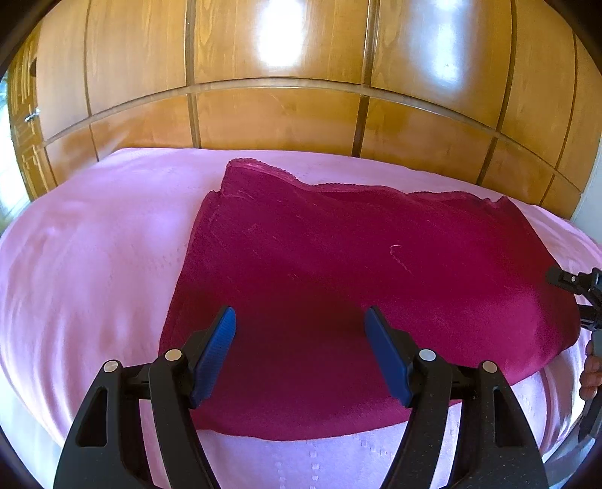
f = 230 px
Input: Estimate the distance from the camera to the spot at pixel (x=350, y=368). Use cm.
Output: 11.2 centimetres.
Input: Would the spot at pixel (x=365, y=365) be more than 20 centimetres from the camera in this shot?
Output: No.
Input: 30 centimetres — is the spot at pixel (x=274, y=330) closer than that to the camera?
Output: Yes.
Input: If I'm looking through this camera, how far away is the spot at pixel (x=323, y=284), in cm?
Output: 15.1 centimetres.
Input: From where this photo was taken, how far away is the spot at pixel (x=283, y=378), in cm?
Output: 10.8 centimetres.
